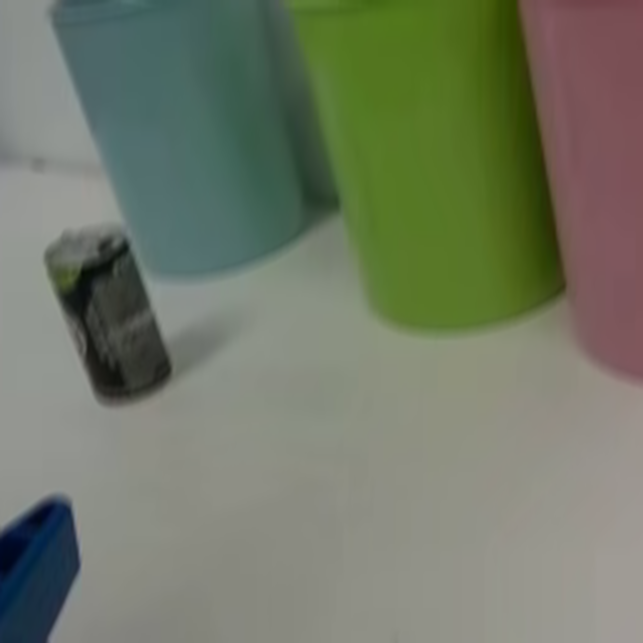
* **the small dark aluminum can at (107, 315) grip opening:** 5.1 cm
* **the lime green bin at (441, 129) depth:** 53.7 cm
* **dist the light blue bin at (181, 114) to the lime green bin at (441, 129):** 24.4 cm
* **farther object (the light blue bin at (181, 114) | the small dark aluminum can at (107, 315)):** the light blue bin
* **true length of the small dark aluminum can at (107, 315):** 10.9 cm
